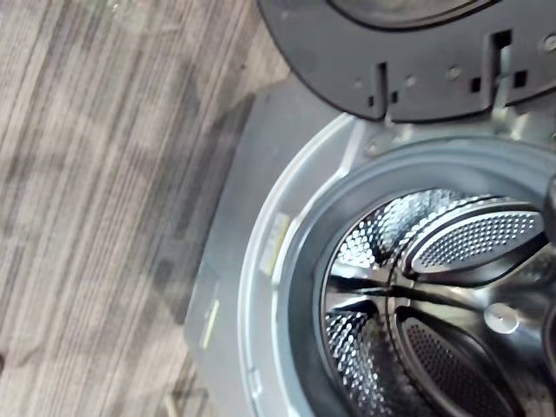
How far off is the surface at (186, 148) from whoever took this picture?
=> Depth: 53.2cm.
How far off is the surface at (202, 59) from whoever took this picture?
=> Depth: 58.5cm.
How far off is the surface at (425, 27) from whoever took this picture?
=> Depth: 16.8cm.
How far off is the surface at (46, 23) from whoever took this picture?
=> Depth: 40.1cm.
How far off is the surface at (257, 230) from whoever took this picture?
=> Depth: 36.3cm.
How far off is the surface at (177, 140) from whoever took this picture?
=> Depth: 52.2cm.
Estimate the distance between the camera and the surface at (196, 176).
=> 54.1cm or so.
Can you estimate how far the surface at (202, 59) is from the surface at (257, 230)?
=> My estimate is 45.2cm.
